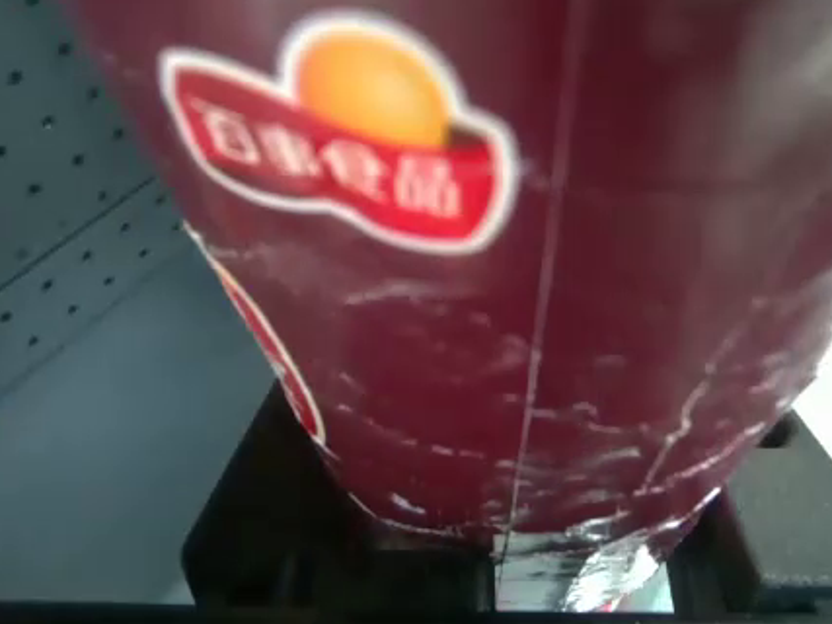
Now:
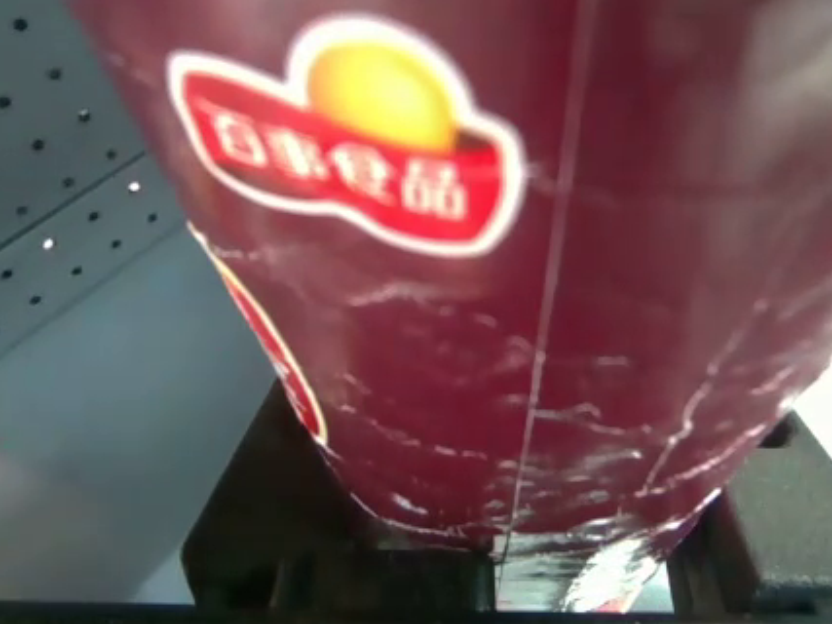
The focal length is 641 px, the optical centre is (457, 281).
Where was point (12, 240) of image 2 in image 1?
[9, 284]
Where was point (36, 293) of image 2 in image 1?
[33, 333]
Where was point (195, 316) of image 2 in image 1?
[187, 353]
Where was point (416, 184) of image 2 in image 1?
moved
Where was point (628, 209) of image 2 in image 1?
on the gripper
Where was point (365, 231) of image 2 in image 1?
moved
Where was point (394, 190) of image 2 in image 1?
moved
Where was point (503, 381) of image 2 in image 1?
on the gripper
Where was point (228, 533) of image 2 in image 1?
on the gripper
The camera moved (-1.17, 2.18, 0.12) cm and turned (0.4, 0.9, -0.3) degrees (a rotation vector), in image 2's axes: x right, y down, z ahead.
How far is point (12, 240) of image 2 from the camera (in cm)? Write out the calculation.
Same point in image 1: (9, 284)
Lens distortion: small
Corrected for the turn = (9, 284) rotated by (-0.4, -0.9, 0.3) degrees = (-6, 286)
Shift in y = 286 - 240 = 46 px
Pixels from centre = 286 - 281 = 5 px
Depth = (focal length * move down - pixels from centre * move ahead) / shift = (641 * 2.18 - 5 * 0.12) / 46 = (1397.38 - 0.6) / 46 = 1396.78 / 46 = 30.4 cm
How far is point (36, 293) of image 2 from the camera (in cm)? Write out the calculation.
Same point in image 1: (33, 333)
Lens distortion: small
Corrected for the turn = (33, 333) rotated by (-0.4, -0.9, 0.3) degrees = (18, 336)
Shift in y = 336 - 293 = 43 px
Pixels from centre = 336 - 281 = 55 px
Depth = (focal length * move down - pixels from centre * move ahead) / shift = (641 * 2.18 - 55 * 0.12) / 43 = (1397.38 - 6.6) / 43 = 1390.78 / 43 = 32.3 cm
